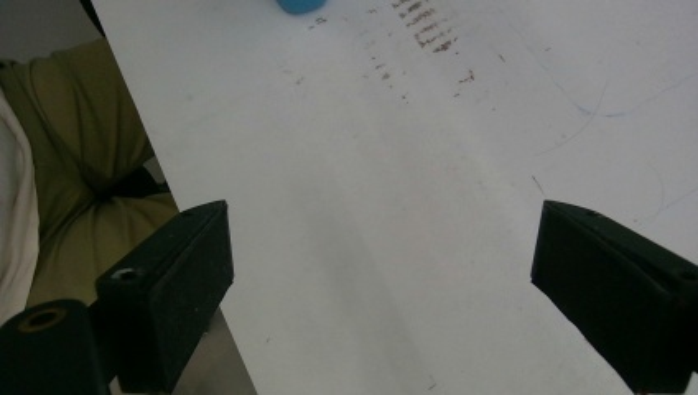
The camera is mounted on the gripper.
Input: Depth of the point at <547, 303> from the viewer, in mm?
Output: 239 millimeters
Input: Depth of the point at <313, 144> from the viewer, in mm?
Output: 268 millimeters
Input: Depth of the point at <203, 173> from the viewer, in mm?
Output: 264 millimeters
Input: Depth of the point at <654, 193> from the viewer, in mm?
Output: 257 millimeters
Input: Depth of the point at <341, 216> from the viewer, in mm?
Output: 255 millimeters
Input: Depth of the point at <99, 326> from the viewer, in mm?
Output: 61 millimeters
